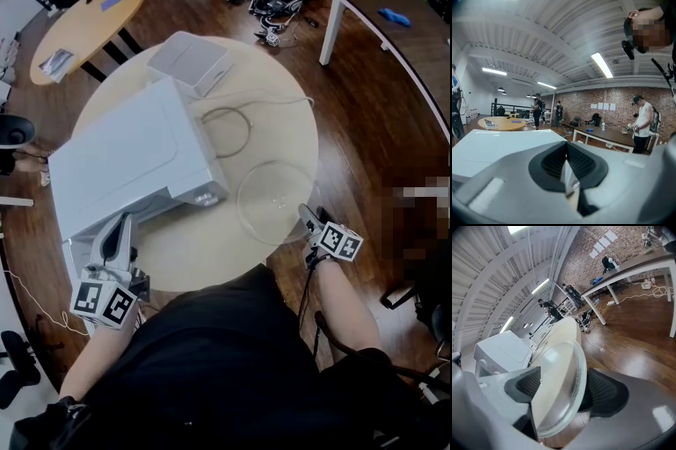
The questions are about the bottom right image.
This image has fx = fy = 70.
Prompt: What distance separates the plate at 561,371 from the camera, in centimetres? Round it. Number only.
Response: 12

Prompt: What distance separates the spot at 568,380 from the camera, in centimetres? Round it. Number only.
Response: 10

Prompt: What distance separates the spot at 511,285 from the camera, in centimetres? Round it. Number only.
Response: 174

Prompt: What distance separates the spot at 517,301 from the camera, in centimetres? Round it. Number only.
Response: 304

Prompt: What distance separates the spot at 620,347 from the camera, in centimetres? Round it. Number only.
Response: 65

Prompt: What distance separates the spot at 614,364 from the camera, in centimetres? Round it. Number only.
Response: 59

